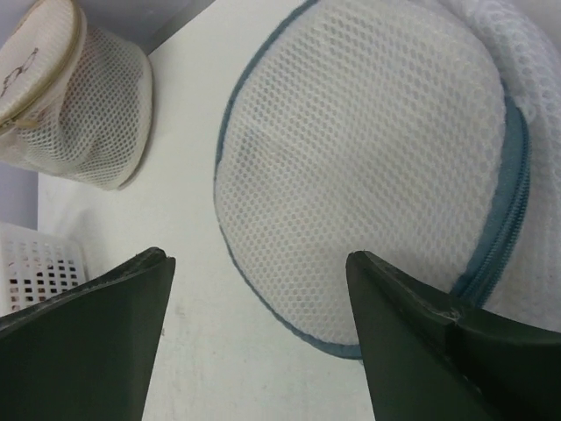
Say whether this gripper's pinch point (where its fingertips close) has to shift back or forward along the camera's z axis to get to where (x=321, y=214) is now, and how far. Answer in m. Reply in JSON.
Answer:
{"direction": "forward", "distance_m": 0.037}

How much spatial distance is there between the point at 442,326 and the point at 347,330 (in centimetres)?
9.9

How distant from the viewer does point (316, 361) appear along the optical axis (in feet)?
0.735

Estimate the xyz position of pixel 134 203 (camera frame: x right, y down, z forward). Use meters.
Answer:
(-0.155, -0.008, 0.398)

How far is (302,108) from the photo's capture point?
18.7cm

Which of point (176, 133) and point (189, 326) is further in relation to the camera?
point (176, 133)

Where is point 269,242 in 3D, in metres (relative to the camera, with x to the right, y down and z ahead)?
(-0.006, 0.017, 0.208)

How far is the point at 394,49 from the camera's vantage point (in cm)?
14.5

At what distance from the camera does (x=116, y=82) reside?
0.351 metres

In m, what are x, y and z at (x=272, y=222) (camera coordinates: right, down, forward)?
(-0.005, 0.006, 0.208)

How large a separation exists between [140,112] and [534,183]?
13.21 inches

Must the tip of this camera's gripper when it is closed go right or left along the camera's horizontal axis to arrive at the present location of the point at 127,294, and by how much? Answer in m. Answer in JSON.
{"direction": "left", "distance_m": 0.033}

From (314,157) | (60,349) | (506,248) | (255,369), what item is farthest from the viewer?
(255,369)

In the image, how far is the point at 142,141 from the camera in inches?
14.57

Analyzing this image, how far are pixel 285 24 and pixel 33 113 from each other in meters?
0.240

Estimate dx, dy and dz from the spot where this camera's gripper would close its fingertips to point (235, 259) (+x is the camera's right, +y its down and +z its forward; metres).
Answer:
(-0.018, 0.010, 0.073)

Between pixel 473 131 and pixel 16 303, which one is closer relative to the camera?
pixel 473 131

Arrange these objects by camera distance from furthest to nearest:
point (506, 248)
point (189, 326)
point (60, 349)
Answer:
1. point (189, 326)
2. point (506, 248)
3. point (60, 349)

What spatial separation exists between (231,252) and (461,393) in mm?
168

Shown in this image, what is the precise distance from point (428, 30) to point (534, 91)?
0.133 ft

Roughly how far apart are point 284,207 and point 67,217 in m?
0.469

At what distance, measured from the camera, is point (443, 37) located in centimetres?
13.0

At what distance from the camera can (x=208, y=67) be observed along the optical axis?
1.035ft

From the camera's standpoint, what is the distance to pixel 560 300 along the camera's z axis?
0.112 m

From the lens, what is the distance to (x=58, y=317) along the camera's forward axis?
7.7 cm

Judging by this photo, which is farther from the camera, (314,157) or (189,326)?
(189,326)

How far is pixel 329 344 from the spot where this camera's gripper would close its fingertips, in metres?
0.058
